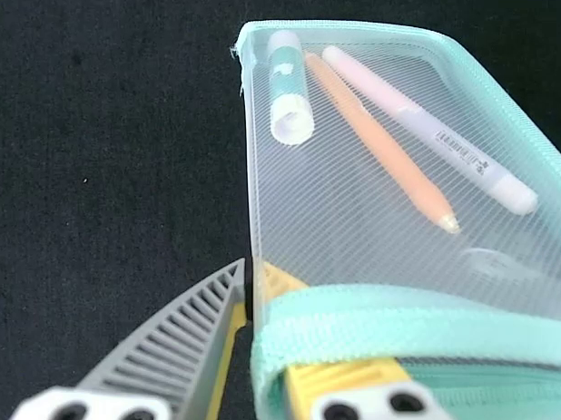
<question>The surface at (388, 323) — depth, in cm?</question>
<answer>9.5</answer>
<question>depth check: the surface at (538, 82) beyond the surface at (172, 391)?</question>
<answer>Yep.</answer>
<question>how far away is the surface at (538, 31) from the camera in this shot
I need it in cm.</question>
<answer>25.7</answer>
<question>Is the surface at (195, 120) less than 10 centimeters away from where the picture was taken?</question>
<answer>Nope.</answer>
